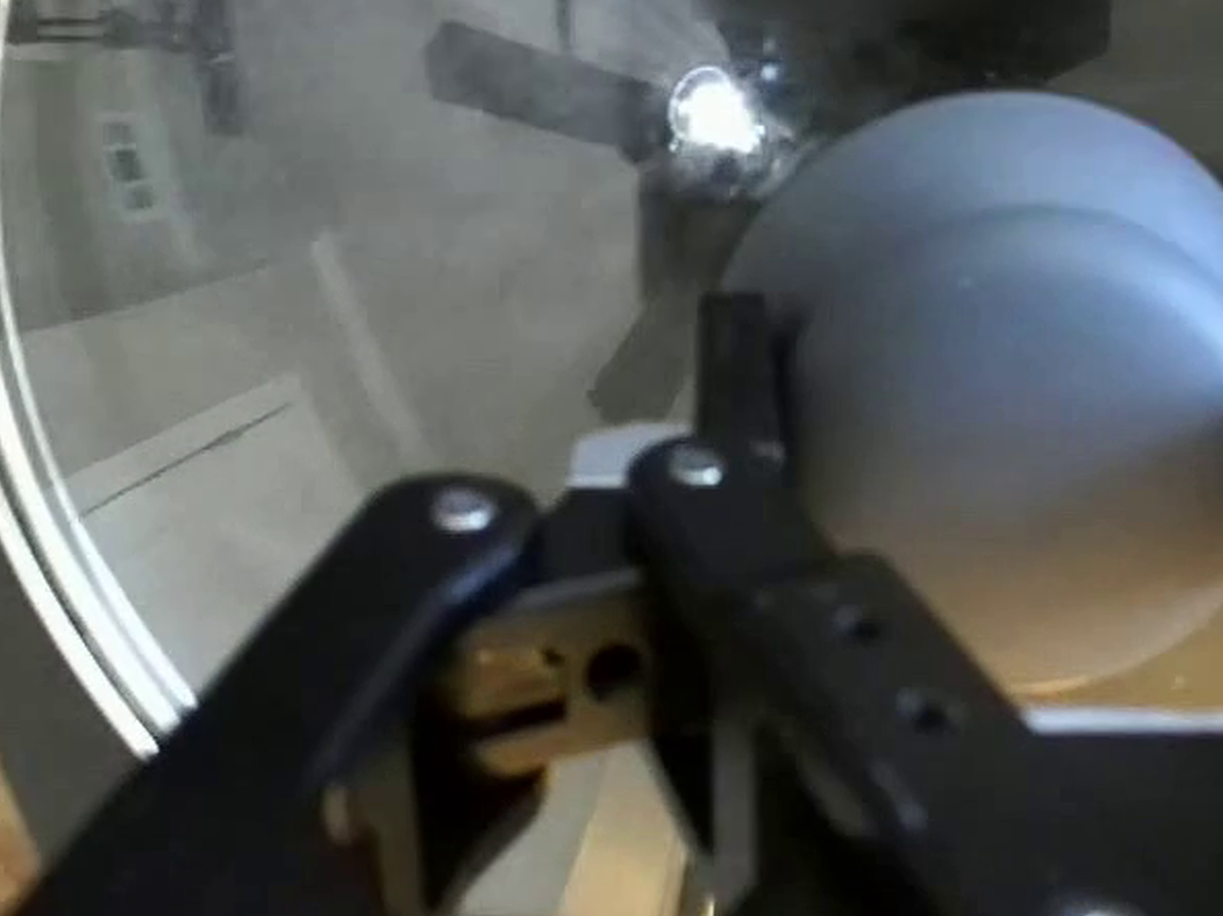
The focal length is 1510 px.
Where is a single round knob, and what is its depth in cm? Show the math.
Position in the image: (1032, 438)
Opposite edges: (933, 102), (1142, 662)
Size in pixels = √((1142 − 933)² + (662 − 102)²) = 598 px
Physical size ≈ 6.0 cm
Depth = focal length × physical size ÷ size in pixels = 1510 × 6.0 ÷ 598 = 15.2 cm
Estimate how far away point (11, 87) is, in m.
0.196
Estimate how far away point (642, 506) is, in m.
0.120
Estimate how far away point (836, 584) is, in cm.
10.0
